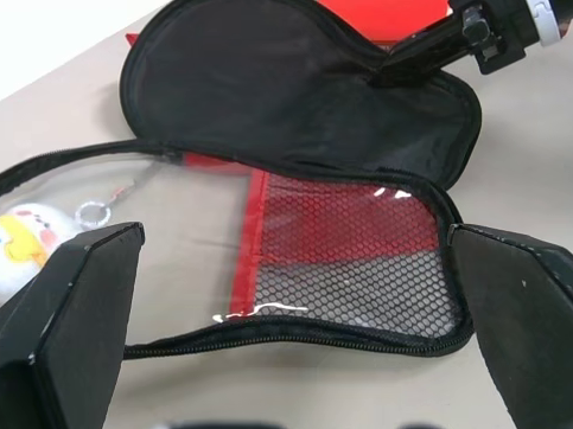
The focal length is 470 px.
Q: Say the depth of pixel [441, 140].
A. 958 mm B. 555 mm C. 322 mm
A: C.
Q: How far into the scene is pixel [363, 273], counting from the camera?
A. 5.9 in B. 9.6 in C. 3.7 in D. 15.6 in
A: B.
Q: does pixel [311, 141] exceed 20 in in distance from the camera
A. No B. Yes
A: A.
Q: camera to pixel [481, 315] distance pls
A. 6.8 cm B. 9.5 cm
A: B.
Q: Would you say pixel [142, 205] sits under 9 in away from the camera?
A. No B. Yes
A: A.
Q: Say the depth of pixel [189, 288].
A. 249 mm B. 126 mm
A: A.
